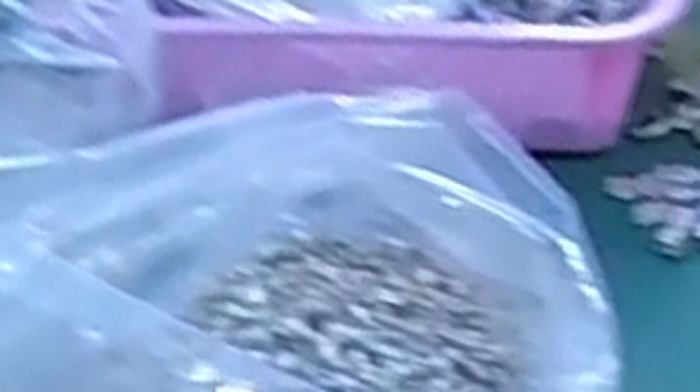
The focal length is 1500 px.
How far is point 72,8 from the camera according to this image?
0.659 metres

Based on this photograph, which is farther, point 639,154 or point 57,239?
point 639,154

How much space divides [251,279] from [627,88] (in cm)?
19.2

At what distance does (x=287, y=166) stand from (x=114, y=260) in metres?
0.070

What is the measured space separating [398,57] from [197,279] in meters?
0.143

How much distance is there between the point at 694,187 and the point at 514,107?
0.284ft

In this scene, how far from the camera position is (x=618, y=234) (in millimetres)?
631

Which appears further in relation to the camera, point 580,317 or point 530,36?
point 530,36

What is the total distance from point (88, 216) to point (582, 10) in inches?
12.57

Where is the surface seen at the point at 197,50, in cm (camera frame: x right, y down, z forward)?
(-6.9, -6.6, 68.4)

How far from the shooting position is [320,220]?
0.588 m

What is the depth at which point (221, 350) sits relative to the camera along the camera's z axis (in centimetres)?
53.2

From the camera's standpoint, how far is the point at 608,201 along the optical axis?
654mm

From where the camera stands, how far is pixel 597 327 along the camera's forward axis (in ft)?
1.677

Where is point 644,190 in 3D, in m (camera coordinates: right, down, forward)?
(0.130, -0.003, 0.656)

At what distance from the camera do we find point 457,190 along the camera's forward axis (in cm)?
51.2

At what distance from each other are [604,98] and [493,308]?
0.136m

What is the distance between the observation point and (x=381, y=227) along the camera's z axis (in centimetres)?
58.7

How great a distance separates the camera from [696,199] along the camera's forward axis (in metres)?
0.643

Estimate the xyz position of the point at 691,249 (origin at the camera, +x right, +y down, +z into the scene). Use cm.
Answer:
(14.1, 2.2, 61.2)
